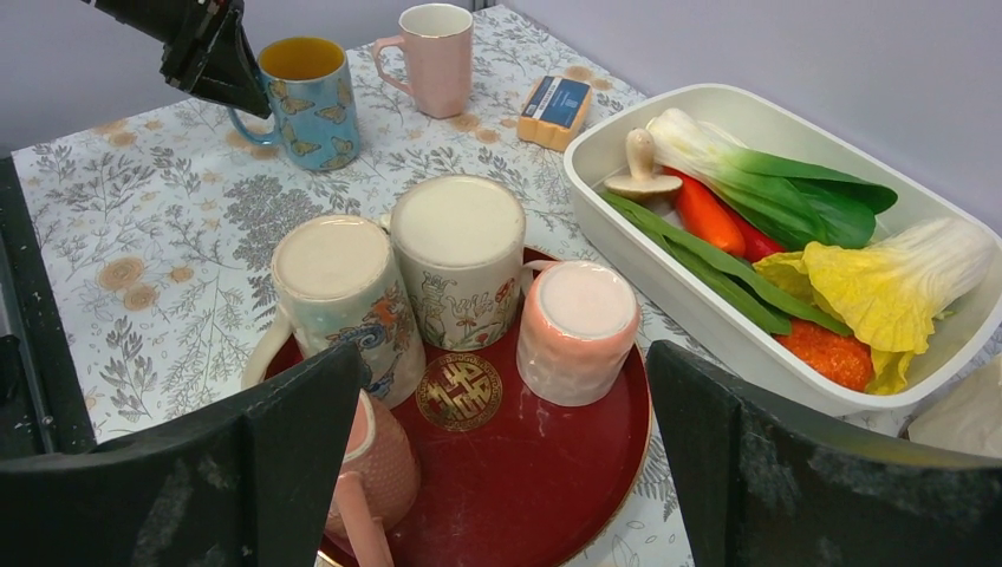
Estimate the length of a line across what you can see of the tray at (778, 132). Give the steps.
Real size ≈ 35.8 cm
Edges: (582, 135), (968, 360)
Size in the image = sqrt((968 - 582)^2 + (360 - 135)^2) = 447 px
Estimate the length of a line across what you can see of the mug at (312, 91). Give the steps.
Real size ≈ 12.2 cm
Edges: (285, 148), (336, 45)
Size in the image = sqrt((336 - 285)^2 + (148 - 45)^2) = 115 px
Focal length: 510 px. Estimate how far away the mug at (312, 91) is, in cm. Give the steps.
Depth = focal length * real size / size in the image = 510 * 12.2 / 115 = 54.1 cm
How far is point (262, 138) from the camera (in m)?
0.604
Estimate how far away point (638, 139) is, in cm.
51.3
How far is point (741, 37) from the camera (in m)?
0.565
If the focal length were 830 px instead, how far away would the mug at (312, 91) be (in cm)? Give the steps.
Depth = focal length * real size / size in the image = 830 * 12.2 / 115 = 88.1 cm
